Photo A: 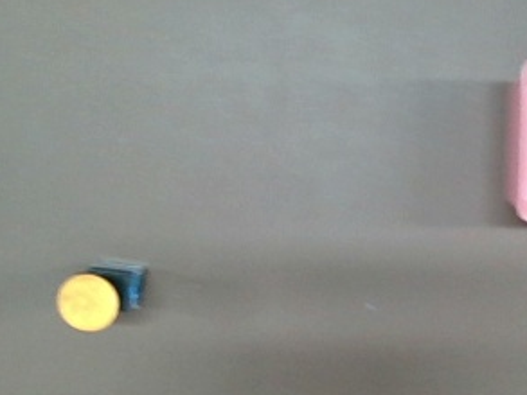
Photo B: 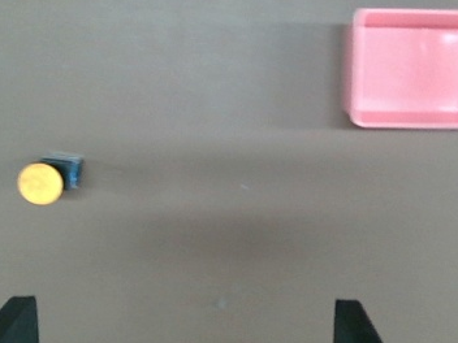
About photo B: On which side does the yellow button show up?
Left
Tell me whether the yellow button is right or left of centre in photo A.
Left
